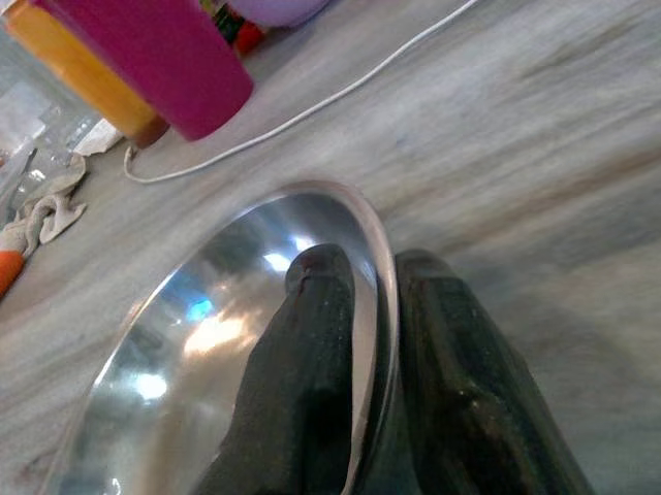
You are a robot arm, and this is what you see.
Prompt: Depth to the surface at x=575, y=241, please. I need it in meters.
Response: 0.107 m from the camera.

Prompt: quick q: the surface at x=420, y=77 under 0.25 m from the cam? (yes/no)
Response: Yes.

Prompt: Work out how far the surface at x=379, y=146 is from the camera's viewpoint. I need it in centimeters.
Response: That's 18.1 cm.

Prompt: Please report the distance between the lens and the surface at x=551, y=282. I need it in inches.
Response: Estimated at 4.1 in.

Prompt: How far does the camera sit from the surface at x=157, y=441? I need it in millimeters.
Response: Close to 163 mm.

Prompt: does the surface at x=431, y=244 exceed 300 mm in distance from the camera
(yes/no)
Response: No.

